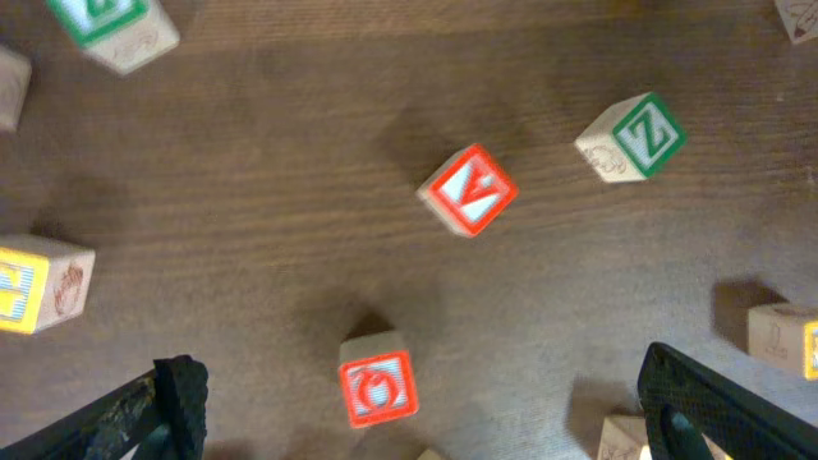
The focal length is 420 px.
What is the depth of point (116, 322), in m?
0.194
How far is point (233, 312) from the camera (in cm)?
20.1
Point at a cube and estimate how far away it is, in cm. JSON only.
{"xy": [634, 136], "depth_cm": 19.3}
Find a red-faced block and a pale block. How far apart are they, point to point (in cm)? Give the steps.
Red-faced block: at (378, 390), depth ≈ 18.2 cm
Pale block: at (782, 325), depth ≈ 21.9 cm
Offset across the image ≈ 21.4 cm
Depth offset = 21.9 − 18.2 = 3.7 cm
Straight-line distance = √(offset across the image² + depth offset²) = √(21.4² + 3.7²) = 21.7 cm
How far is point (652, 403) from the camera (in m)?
0.084
